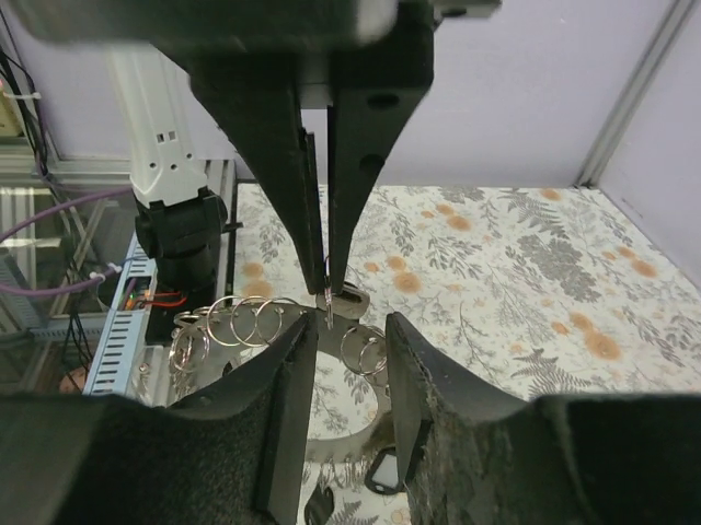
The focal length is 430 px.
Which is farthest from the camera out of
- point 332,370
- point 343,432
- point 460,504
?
point 332,370

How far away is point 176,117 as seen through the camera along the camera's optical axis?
386 mm

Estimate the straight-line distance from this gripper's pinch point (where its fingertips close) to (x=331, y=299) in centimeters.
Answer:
4.4

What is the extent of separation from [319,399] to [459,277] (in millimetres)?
279

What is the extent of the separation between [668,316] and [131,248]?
75.5 cm

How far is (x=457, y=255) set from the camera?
0.648 m

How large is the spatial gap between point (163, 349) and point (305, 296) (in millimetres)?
175

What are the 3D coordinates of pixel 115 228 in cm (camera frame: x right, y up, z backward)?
(-35.7, 5.9, -63.6)

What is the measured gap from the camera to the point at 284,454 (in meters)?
0.083

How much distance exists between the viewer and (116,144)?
711mm

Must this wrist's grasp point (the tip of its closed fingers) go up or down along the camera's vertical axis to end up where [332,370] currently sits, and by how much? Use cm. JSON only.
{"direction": "down", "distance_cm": 9.5}

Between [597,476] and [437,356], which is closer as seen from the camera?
[597,476]

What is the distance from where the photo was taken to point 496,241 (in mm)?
686

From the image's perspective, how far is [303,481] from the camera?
1.260ft

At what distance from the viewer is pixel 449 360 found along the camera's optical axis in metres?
0.100

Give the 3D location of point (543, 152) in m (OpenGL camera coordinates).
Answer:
(0.379, 0.230, -0.853)

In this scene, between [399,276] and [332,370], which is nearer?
[332,370]

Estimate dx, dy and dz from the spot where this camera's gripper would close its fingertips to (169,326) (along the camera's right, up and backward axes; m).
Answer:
(-0.210, -0.049, -0.336)

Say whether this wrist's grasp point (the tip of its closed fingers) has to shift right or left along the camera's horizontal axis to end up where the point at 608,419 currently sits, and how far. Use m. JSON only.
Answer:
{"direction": "right", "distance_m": 0.021}

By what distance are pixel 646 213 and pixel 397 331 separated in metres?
0.849

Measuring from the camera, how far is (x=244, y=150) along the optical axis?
11.8 centimetres

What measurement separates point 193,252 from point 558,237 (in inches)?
22.56

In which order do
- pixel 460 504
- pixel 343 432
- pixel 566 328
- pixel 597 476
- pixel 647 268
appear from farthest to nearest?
pixel 647 268 → pixel 566 328 → pixel 343 432 → pixel 460 504 → pixel 597 476

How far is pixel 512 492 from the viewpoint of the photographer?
0.134ft

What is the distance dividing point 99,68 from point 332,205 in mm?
669

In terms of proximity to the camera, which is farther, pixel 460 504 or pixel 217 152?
pixel 217 152

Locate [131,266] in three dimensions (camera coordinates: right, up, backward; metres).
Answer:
(-0.288, 0.001, -0.552)
